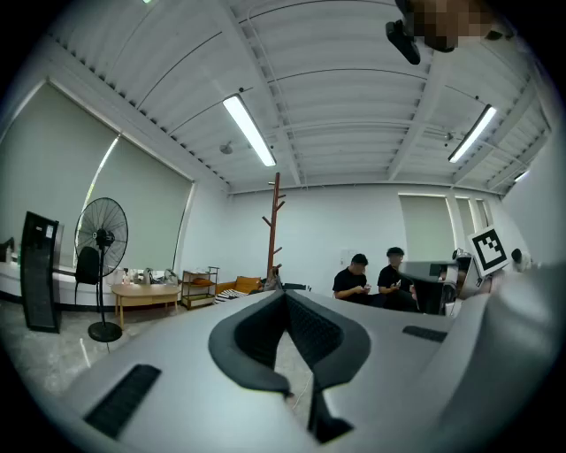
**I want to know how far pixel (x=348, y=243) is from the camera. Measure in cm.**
roughly 231.3 cm

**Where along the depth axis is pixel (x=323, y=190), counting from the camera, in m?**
roughly 2.726 m

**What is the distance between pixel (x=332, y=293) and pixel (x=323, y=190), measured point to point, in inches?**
roughly 80.4 in

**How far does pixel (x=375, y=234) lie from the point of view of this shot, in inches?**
roughly 86.3 in

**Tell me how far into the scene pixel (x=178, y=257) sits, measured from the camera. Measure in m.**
roughly 2.099 m

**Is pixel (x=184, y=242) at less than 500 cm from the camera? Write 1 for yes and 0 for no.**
1

